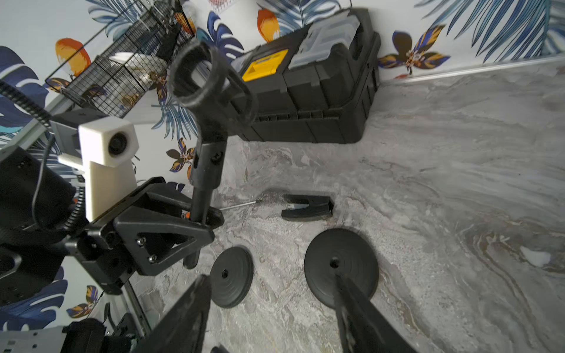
Work out how far the black stand pole at pixel 202,195 is from the camera's viewpoint. (in inches) Just the number.

6.5

farther from camera: the spot at 300,14 than the spot at 124,46? Return a boolean.

false

i need the depth for the spot at 259,326
(in inches) Just the number.

13.5

Depth to the spot at 216,325, please. (in inches) Just the number.

15.3

Check if the spot at 353,212 is closer to camera than the spot at 46,261. Return a boolean.

false

Distance from the spot at 216,325 to the spot at 124,46? (in inches) Just the number.

29.8

